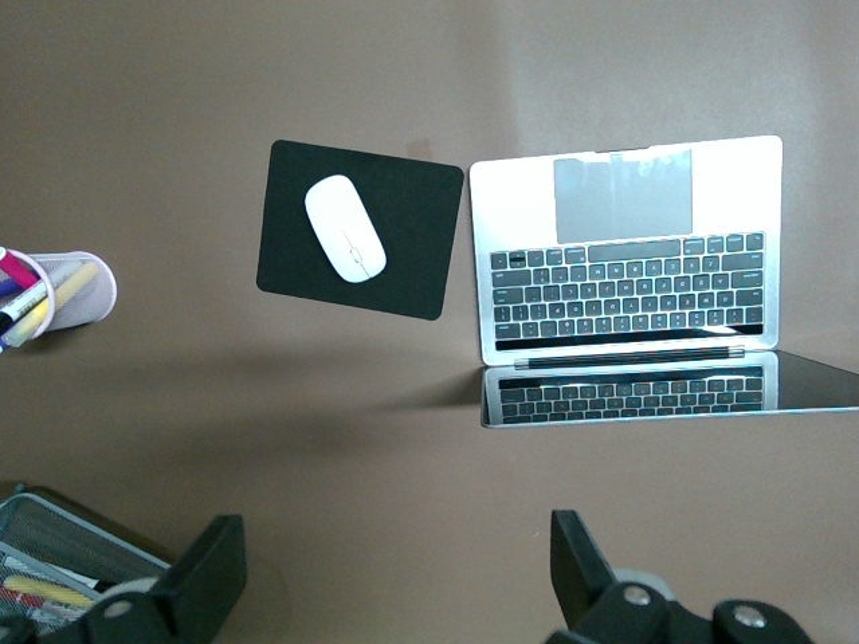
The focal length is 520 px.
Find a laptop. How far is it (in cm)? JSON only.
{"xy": [627, 262], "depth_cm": 52.5}
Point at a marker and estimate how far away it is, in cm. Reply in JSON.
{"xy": [10, 264], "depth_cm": 49.2}
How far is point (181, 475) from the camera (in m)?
0.611
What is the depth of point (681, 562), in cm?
57.2
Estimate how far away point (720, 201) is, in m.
0.510
